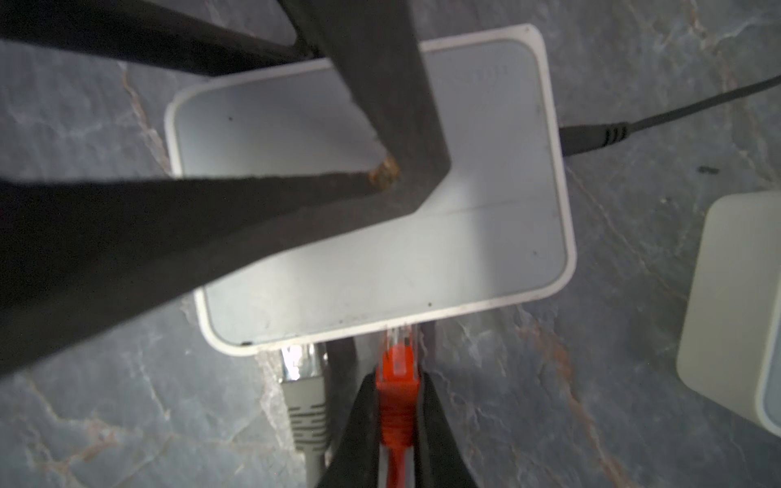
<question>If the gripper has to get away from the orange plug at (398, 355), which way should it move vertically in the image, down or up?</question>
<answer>Down.</answer>
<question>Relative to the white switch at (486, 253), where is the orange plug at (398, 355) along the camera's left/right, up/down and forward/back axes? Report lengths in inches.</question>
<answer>Left: 1.0 inches / down: 1.2 inches / forward: 0.3 inches.</answer>
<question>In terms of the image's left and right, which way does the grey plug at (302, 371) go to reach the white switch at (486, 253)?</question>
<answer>Right.</answer>
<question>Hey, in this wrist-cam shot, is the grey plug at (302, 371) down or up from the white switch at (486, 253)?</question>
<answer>Down.</answer>
